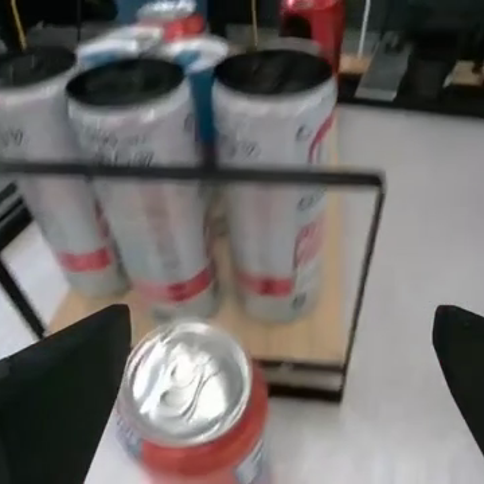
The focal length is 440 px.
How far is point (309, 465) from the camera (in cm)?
26.2
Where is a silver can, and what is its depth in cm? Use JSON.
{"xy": [276, 86], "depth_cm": 18.3}
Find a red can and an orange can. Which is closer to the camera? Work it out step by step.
Red can: at (303, 19), depth ≈ 42.3 cm
Orange can: at (191, 404), depth ≈ 16.4 cm
Compare the depths: 16.4 < 42.3
Closer: orange can
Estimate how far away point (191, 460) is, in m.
0.16
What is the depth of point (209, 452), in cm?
15.9
